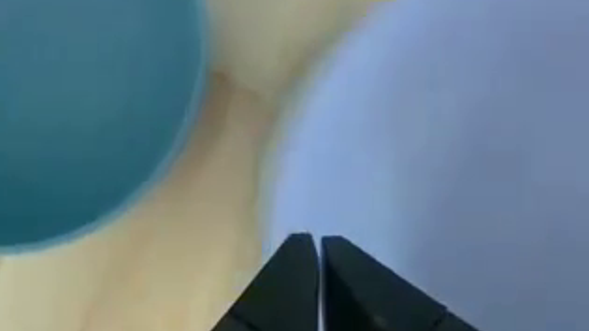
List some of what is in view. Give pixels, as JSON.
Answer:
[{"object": "lavender bowl", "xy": [558, 159]}]

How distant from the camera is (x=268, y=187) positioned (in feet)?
0.927

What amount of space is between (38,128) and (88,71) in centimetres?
3.3

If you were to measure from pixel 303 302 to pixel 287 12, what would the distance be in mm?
220

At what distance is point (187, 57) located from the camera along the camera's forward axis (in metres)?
0.223

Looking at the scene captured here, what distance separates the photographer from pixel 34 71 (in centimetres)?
26.2

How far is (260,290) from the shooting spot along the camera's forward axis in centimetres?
8.1

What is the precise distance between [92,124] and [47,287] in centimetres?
8.0

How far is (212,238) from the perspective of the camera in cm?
28.2

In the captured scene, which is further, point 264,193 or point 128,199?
point 264,193

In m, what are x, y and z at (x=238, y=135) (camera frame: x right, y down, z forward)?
(-0.026, -0.014, 0.280)

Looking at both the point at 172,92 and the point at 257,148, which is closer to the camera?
the point at 172,92

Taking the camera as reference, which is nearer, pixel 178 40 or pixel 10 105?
pixel 178 40

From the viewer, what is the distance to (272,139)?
28.2 cm

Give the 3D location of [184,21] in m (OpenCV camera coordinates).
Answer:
(-0.041, -0.053, 0.222)

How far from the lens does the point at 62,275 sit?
0.278 meters

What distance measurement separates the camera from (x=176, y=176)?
0.279m

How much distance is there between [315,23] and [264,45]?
26mm
